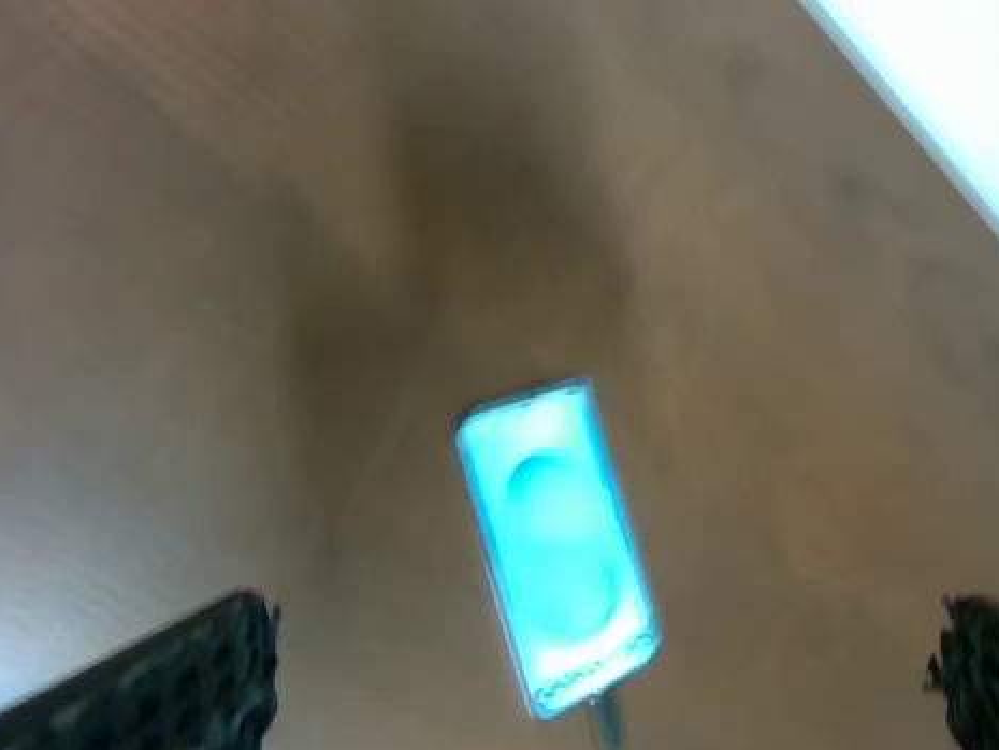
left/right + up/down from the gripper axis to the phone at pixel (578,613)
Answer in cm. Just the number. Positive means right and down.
[-1.2, 17.3]
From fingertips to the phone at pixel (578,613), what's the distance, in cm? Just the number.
25.3
